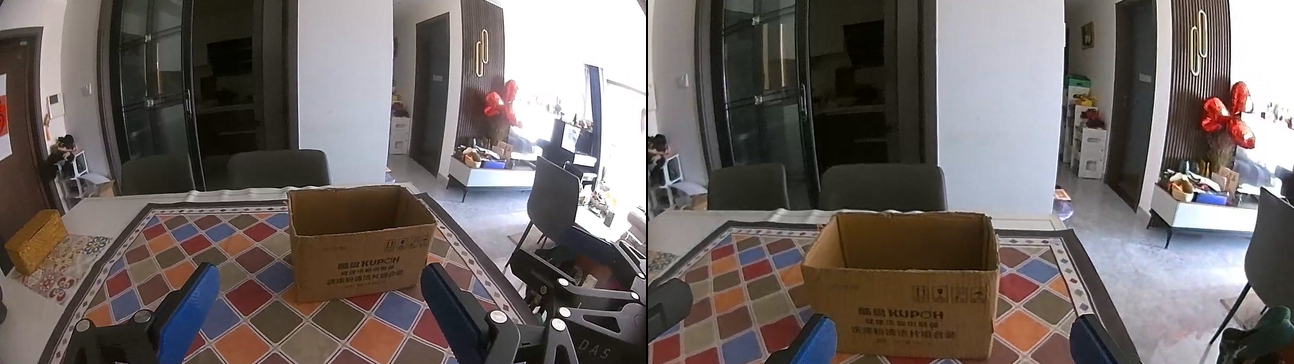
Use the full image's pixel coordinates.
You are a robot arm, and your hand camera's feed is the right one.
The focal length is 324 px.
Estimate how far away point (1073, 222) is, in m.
2.546
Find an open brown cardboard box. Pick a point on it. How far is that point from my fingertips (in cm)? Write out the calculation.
Where the fingertips would meet: at (956, 312), depth ≈ 12.9 cm
Open brown cardboard box: at (907, 304), depth ≈ 36.1 cm
Forward = object depth − fingertip depth = 36.1 − 12.9 = 23.2 cm
Right of the fingertips ≈ -5.4 cm
Down from the fingertips ≈ 5.6 cm
Distance = √(forward² + right² + down²) = √(23.2² + (-5.4)² + 5.6²) = 24.5 cm
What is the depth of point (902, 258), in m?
0.502
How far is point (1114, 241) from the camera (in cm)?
223.5
